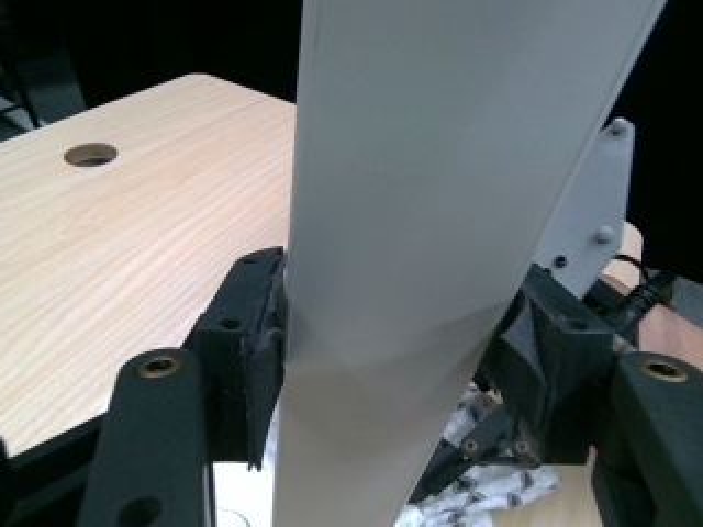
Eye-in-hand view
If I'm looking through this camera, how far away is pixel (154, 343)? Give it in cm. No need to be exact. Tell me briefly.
From the lens, pixel (154, 343) is about 31 cm away.
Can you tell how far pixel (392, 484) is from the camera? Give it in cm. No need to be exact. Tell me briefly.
The range from the camera to pixel (392, 484) is 13 cm.
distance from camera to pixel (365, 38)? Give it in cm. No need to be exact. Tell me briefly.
The estimated depth of pixel (365, 38) from the camera is 6 cm.
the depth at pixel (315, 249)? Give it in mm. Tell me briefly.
Seen from the camera, pixel (315, 249) lies at a depth of 81 mm.
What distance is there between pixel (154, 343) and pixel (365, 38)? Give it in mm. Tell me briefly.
From pixel (154, 343) to pixel (365, 38) it is 293 mm.
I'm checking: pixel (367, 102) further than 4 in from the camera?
No
